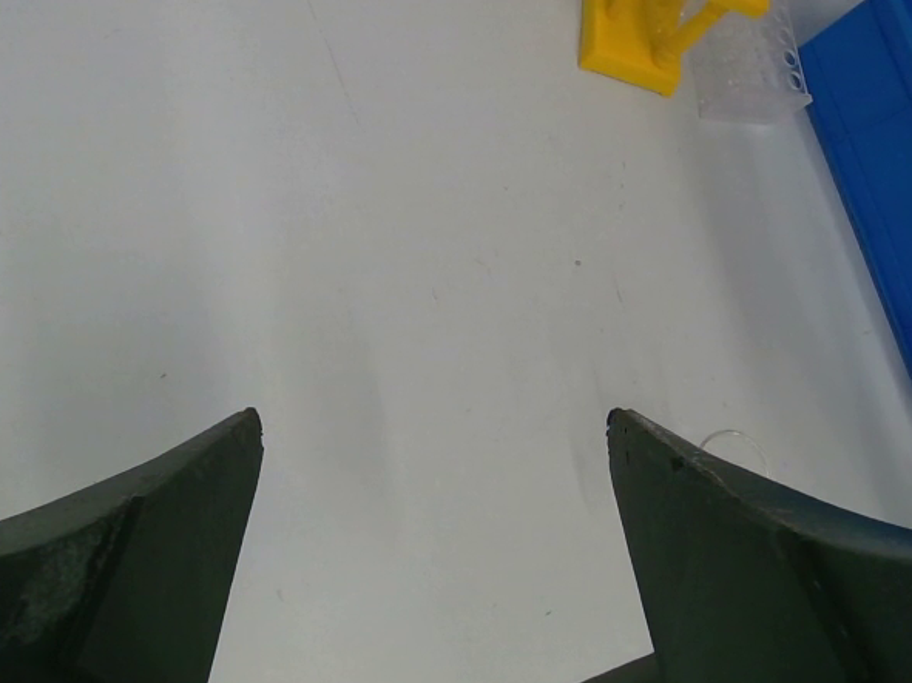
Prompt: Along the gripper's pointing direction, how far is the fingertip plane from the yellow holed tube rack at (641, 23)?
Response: 0.369 m.

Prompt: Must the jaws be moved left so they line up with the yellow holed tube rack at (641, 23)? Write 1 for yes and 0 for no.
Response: 0

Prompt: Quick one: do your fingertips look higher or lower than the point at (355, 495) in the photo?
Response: Higher.

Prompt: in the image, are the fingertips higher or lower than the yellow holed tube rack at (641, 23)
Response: Lower.

